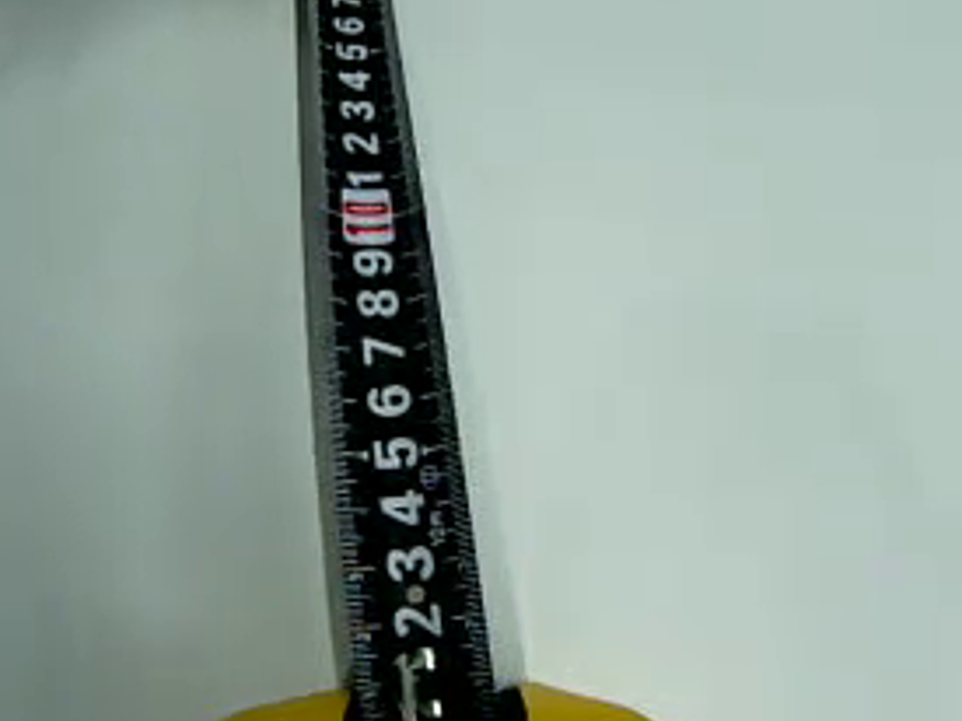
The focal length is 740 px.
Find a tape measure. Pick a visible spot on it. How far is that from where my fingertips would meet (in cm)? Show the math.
Where the fingertips would meet: at (454, 663), depth ≈ 12.5 cm
Tape measure: at (393, 470), depth ≈ 12.1 cm
Forward = object depth - fingertip depth = 12.1 - 12.5 = -0.4 cm
Right of the fingertips ≈ -1.1 cm
Down from the fingertips ≈ -3.8 cm
Total distance = sqrt(forward^2 + right^2 + down^2) = sqrt((-0.4)^2 + (-1.1)^2 + (-3.8)^2) = 4.0 cm
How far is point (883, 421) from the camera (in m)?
0.14
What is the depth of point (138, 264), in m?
0.16
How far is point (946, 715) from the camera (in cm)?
11.9
